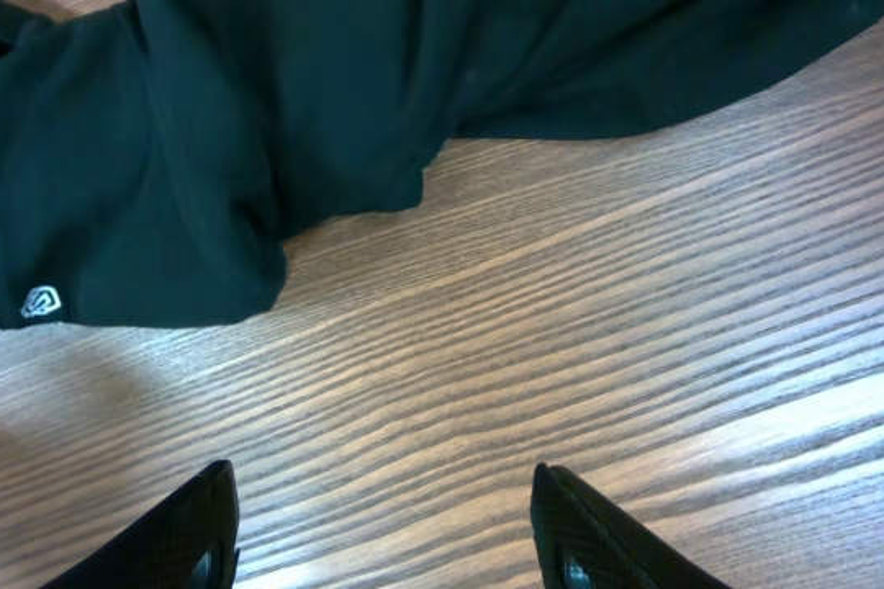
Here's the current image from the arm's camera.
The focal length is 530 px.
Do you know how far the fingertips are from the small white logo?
206 millimetres
